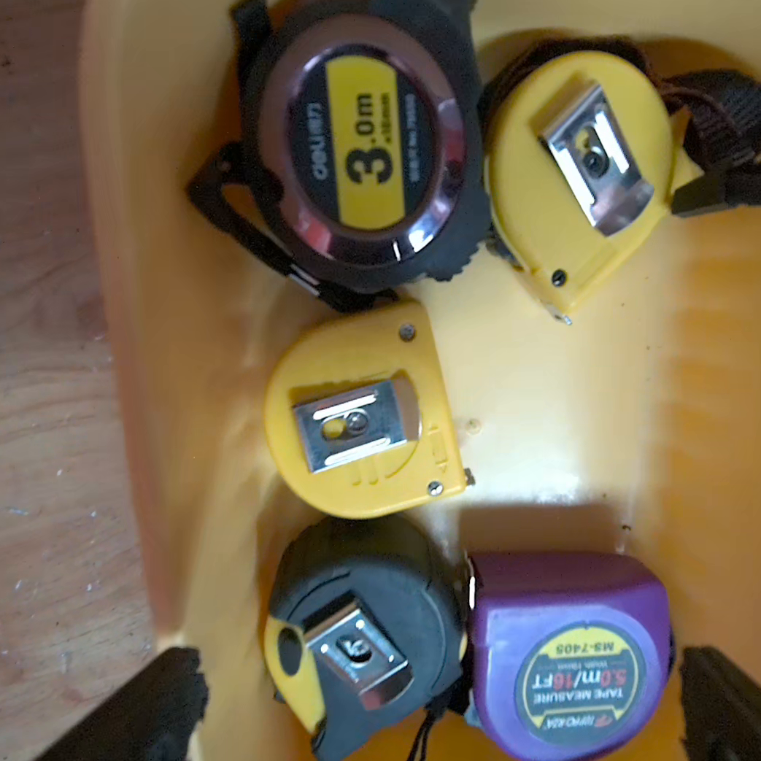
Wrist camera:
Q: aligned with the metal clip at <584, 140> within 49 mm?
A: no
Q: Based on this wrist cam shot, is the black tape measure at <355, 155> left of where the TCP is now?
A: yes
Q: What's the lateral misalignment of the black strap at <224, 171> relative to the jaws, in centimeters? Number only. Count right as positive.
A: -4.8
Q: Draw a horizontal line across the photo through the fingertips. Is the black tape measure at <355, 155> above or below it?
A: above
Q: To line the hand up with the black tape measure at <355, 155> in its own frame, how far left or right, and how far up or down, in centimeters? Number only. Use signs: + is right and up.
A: [-1.7, 8.4]
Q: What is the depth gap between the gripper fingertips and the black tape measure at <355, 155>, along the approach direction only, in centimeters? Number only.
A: 5.9
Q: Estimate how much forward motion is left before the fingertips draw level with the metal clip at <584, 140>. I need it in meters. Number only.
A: 0.080
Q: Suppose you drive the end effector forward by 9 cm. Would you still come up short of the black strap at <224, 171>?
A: no
